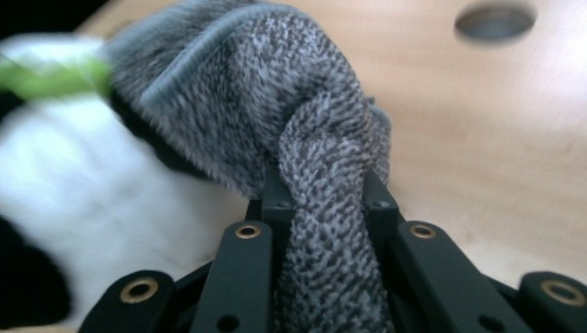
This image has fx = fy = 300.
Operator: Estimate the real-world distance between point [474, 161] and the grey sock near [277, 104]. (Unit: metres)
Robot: Approximately 0.133m.
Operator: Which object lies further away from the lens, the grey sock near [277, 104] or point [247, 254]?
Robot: The grey sock near [277, 104].
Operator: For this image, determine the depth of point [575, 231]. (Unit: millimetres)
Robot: Approximately 136mm.
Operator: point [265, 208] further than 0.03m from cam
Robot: Yes.
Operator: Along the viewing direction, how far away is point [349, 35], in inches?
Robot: Approximately 10.2in.
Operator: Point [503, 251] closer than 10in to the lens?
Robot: Yes.
